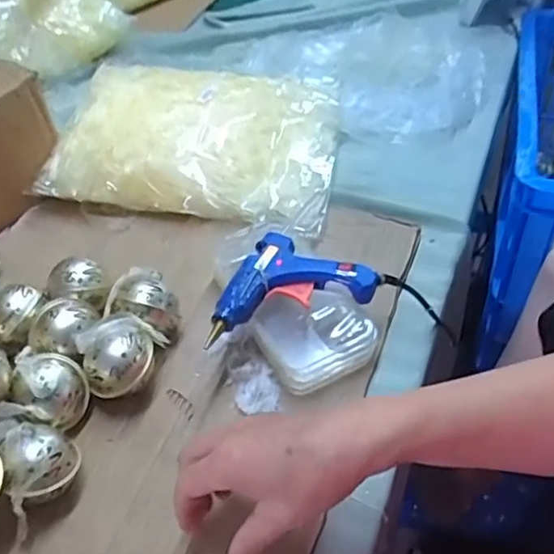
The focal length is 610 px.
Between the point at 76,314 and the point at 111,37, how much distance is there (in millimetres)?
513

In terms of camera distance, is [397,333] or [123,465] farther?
[397,333]

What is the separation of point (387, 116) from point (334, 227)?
20.0 centimetres

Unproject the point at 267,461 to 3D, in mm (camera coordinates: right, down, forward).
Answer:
(-5, 101, 327)

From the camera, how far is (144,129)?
0.638 metres

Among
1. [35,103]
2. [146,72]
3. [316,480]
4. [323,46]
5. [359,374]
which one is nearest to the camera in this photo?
[316,480]

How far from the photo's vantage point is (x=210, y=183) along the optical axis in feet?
2.012

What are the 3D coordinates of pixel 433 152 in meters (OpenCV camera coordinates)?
(0.173, -0.137, 0.689)

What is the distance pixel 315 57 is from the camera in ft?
2.722

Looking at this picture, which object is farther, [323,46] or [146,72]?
[323,46]

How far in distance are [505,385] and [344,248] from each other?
0.268 m

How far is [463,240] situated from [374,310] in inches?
5.18

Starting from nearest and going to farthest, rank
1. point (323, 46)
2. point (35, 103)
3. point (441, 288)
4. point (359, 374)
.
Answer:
point (359, 374) → point (441, 288) → point (35, 103) → point (323, 46)

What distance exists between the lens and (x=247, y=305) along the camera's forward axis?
471 mm

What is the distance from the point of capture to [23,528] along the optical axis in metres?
0.399

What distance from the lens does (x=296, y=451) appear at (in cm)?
32.7

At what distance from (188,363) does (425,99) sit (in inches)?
18.23

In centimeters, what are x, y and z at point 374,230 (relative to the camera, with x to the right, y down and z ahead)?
(9.6, -4.6, 61.2)

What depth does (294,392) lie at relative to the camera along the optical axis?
48.2cm

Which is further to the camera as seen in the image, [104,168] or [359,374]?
[104,168]

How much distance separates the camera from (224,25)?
36.07 inches

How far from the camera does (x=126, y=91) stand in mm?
670

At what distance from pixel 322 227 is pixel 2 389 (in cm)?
33.2
